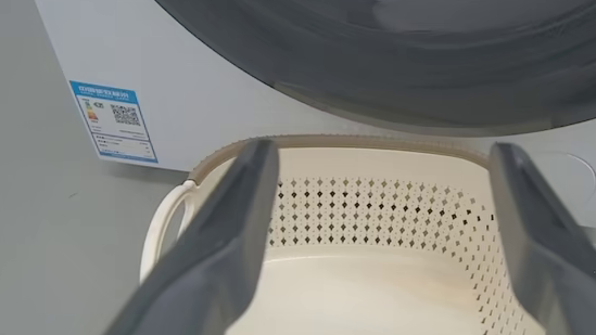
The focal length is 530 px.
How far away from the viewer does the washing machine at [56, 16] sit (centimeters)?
41.3 cm

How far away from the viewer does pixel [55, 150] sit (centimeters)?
56.4 cm

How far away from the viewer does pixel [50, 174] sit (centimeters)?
54.9 cm

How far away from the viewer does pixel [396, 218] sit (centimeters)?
46.2 cm

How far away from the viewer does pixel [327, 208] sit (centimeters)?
46.7 cm

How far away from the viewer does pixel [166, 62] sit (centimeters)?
42.9 cm

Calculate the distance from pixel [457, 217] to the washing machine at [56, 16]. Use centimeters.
34.9 cm

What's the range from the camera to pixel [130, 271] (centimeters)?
49.3 cm

